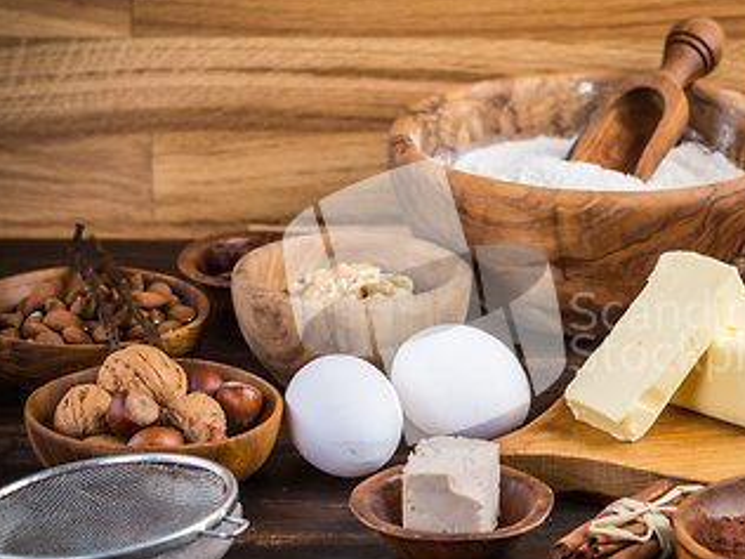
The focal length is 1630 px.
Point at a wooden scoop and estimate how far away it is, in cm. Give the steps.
Position in the image: (651, 104)
Endpoints: (602, 166), (717, 24)
Apparent size = sqrt((717 - 602)^2 + (166 - 24)^2) = 183 px
Actual size ≈ 10.0 cm
Distance from the camera = focal length * actual size / apparent size = 1630 * 10.0 / 183 = 89.1 cm
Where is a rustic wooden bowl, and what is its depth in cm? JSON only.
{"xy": [592, 220], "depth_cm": 76.8}
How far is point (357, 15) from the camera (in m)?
0.971
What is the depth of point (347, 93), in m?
0.987
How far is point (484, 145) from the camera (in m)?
0.908
